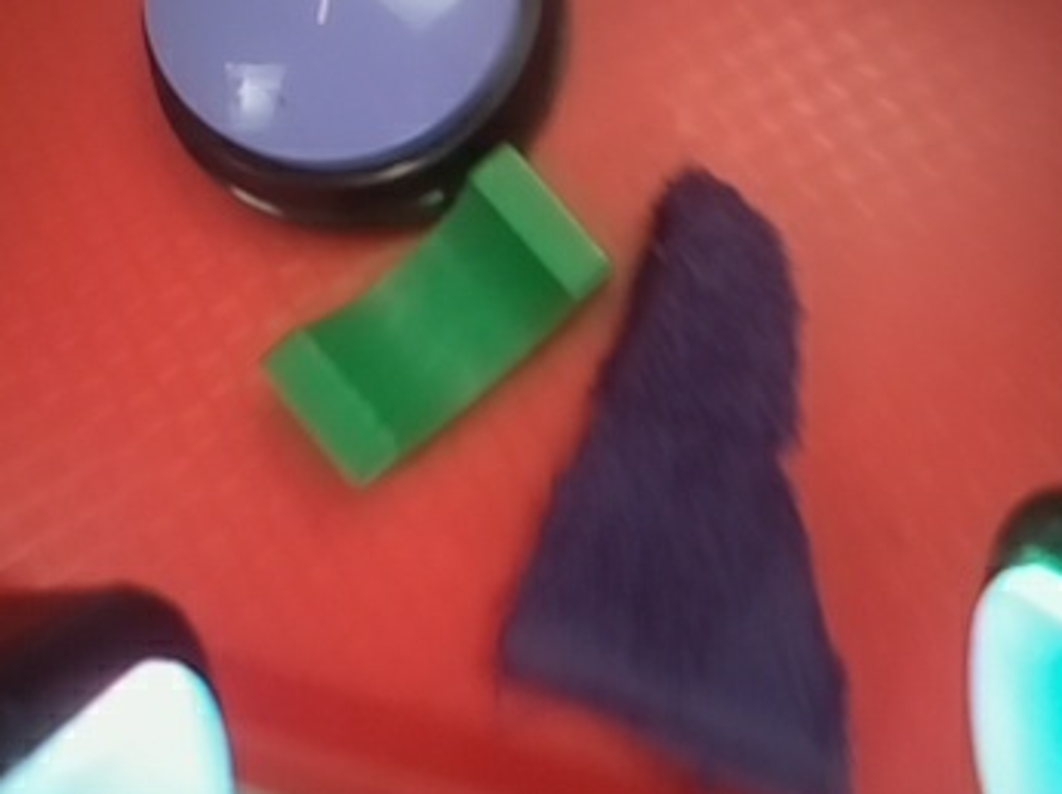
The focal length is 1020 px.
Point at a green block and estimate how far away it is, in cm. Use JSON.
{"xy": [395, 364], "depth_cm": 19.3}
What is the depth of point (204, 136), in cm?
18.8
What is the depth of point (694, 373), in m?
0.198
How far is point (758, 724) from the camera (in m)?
0.191
